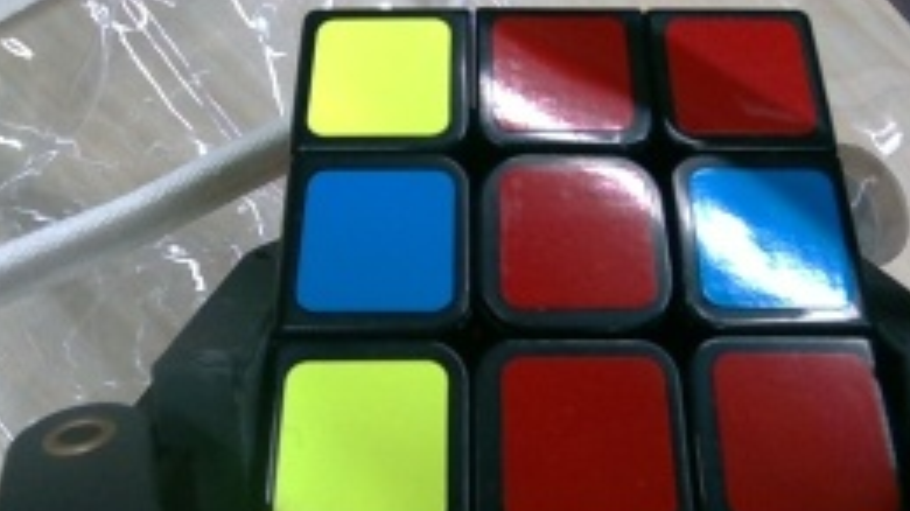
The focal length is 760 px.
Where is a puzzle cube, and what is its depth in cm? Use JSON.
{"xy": [579, 278], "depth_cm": 7.9}
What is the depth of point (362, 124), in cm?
8.6
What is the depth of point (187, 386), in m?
0.070
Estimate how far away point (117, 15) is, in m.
0.235
